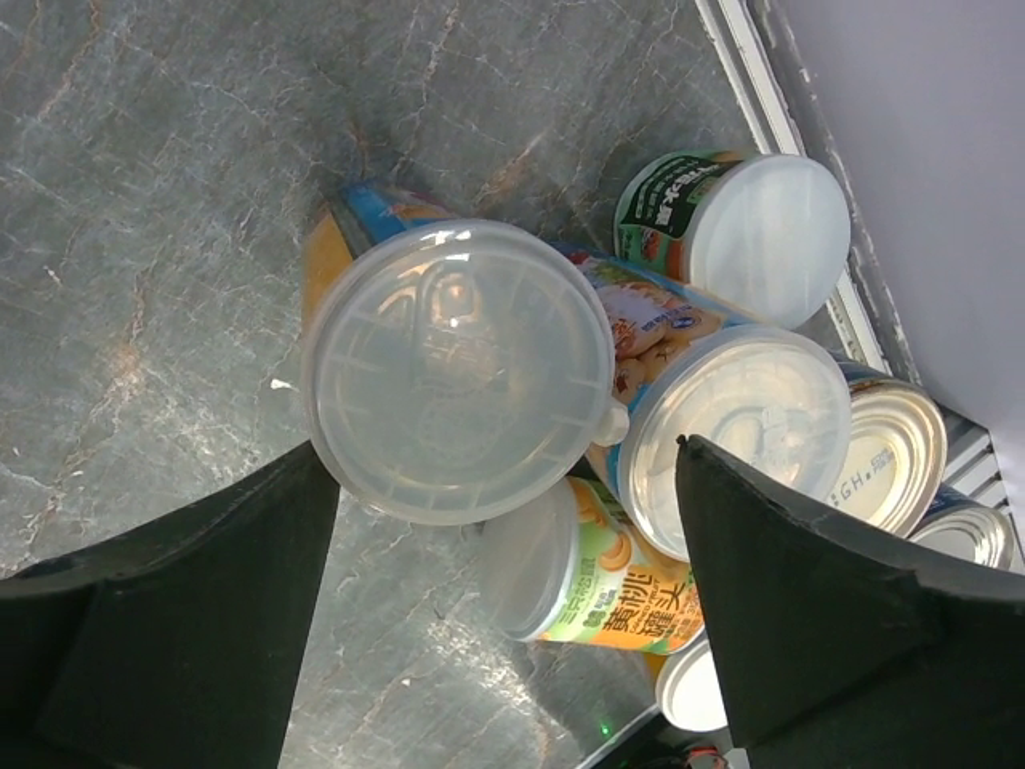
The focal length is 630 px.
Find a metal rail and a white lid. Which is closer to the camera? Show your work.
Metal rail: pixel (771, 98), depth ≈ 33.1 cm
White lid: pixel (460, 372), depth ≈ 12.9 cm
Depths: 12.9 < 33.1
Closer: white lid
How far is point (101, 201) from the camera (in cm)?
21.7
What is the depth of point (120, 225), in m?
0.221
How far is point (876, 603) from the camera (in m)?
0.069
